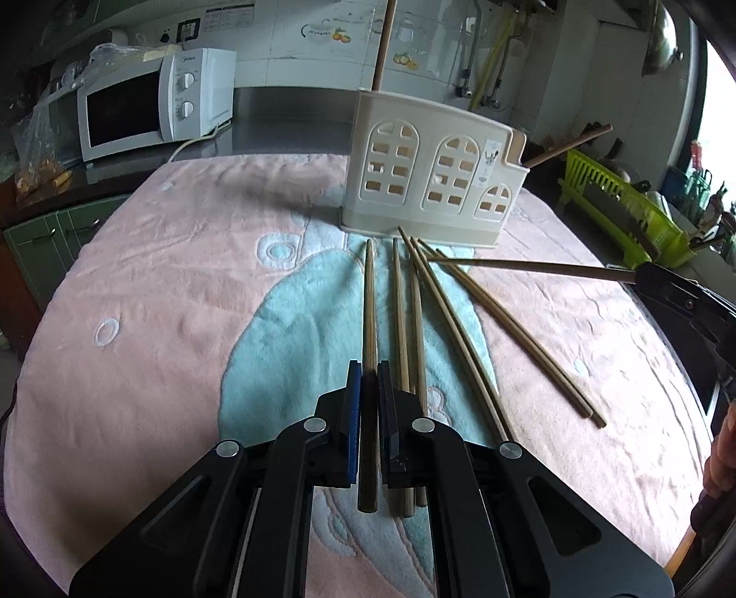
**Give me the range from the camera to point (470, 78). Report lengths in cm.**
approximately 79.5cm

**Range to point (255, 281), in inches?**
approximately 8.3in

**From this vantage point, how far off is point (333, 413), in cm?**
approximately 8.9cm

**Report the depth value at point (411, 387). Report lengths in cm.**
approximately 17.0cm

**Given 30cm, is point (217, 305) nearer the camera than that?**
yes

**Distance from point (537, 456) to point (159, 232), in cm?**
approximately 38.7cm

